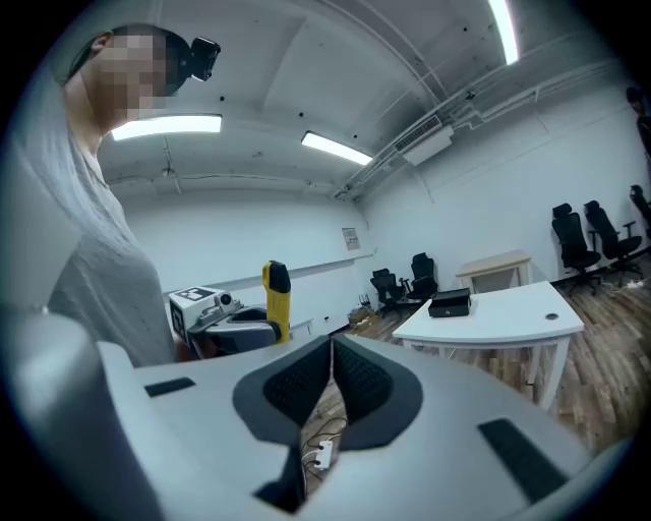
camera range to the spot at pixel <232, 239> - 2162 millimeters
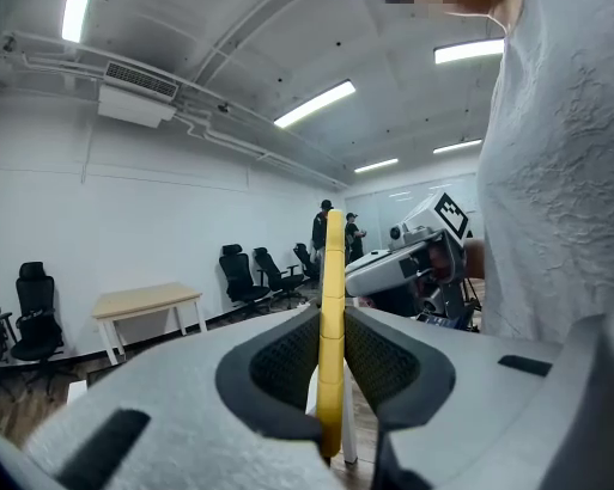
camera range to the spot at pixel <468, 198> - 3875 millimeters
